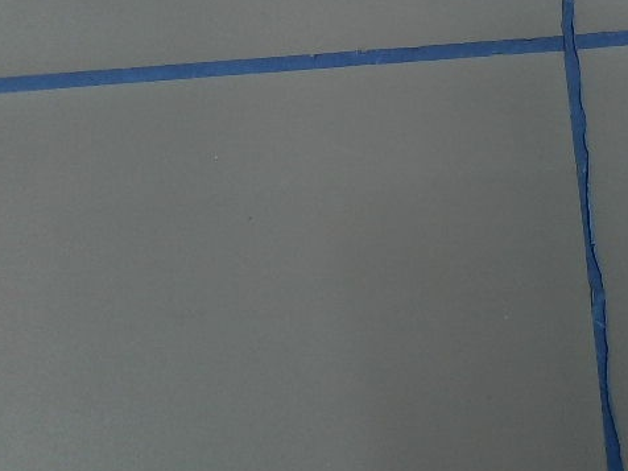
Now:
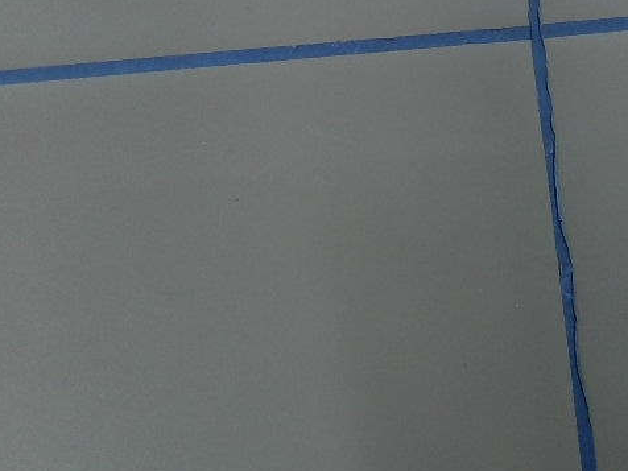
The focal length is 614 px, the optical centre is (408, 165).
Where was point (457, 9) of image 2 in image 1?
[485, 18]
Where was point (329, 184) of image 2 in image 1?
[347, 202]
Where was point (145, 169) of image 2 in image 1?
[154, 184]
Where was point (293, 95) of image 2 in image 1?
[311, 107]
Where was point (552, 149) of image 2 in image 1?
[585, 168]
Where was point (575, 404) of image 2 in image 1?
[606, 439]
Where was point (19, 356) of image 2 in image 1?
[20, 380]
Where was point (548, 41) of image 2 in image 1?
[582, 52]
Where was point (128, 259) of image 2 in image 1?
[136, 279]
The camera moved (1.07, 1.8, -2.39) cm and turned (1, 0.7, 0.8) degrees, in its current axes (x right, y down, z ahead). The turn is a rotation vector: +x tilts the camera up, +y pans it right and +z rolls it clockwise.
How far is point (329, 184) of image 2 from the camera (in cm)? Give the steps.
Match in image 1: (347, 202)
Lens distortion: small
With the camera's turn undone = (347, 202) rotated by (-1, -0.7, -0.8) degrees = (340, 214)
Parallax in y = 214 − 184 = 30 px
Pixels from centre = 214 − 165 = 49 px
Depth = (focal length × move down − pixels from centre × move ahead) / parallax = (614 × 1.8 − 49 × (-2.39)) / 30 = (1105.2 − (-117.11)) / 30 = 1222.31 / 30 = 40.7 cm
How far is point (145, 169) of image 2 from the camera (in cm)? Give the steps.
Match in image 1: (154, 184)
Lens distortion: small
With the camera's turn undone = (154, 184) rotated by (-1, -0.7, -0.8) degrees = (145, 198)
Parallax in y = 198 − 169 = 29 px
Pixels from centre = 198 − 165 = 33 px
Depth = (focal length × move down − pixels from centre × move ahead) / parallax = (614 × 1.8 − 33 × (-2.39)) / 29 = (1105.2 − (-78.87)) / 29 = 1184.07 / 29 = 40.8 cm
